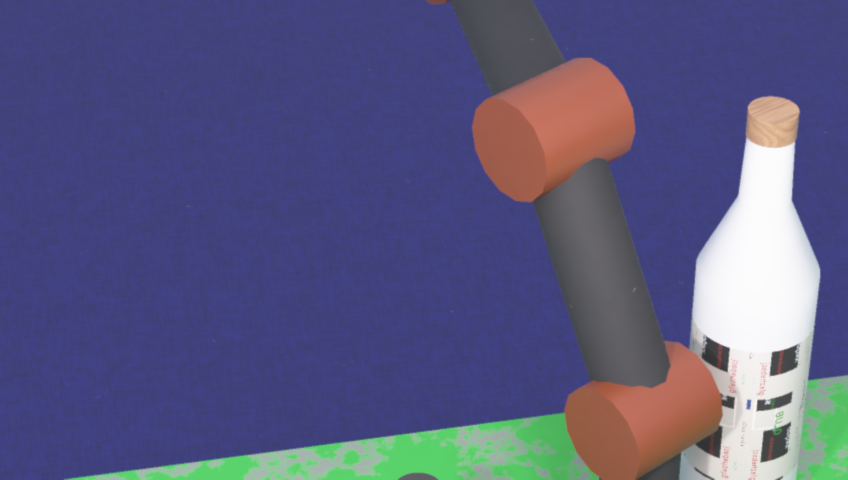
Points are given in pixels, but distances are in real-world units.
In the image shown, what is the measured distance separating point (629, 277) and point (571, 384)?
1.357m

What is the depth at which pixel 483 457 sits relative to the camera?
1.514 metres

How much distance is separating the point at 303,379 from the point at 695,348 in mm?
1321

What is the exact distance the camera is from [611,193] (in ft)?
4.299

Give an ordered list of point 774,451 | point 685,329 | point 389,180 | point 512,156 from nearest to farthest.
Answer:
1. point 512,156
2. point 774,451
3. point 685,329
4. point 389,180

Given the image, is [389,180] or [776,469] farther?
[389,180]

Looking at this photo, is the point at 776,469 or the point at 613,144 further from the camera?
the point at 776,469

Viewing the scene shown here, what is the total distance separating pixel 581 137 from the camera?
50.61 inches

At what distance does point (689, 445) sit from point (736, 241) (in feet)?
0.416

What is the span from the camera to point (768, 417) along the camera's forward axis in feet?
4.577

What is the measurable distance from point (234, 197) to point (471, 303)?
39.5 centimetres

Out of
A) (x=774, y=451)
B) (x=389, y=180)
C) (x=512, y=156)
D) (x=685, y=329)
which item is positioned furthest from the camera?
(x=389, y=180)

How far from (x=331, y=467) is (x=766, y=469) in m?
0.294

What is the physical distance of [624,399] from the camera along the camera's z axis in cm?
131.6

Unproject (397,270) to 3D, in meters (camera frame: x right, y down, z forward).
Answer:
(-0.034, 0.039, 2.854)

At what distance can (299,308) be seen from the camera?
2.790 metres

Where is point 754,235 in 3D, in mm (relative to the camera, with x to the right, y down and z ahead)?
(198, -3, 1335)

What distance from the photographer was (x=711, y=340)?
4.512 ft

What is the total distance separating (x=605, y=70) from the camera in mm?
1308

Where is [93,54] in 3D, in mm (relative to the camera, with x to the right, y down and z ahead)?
(-490, -275, 3302)

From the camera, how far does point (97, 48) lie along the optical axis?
3.316m

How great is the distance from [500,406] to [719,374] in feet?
4.121

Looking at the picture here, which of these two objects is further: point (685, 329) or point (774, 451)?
point (685, 329)
